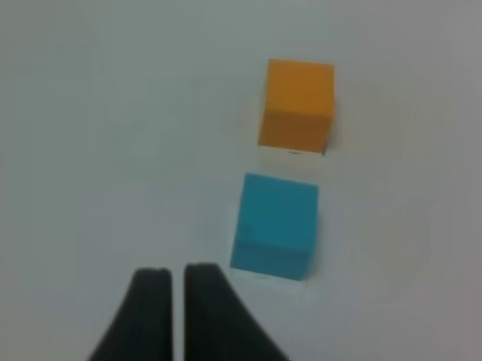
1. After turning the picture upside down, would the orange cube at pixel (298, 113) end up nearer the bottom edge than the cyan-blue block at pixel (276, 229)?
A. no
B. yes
B
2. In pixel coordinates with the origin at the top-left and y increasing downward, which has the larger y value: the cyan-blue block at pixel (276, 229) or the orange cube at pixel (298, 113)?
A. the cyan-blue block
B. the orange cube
A
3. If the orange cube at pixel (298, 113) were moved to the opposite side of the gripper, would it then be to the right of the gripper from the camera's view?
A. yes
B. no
B
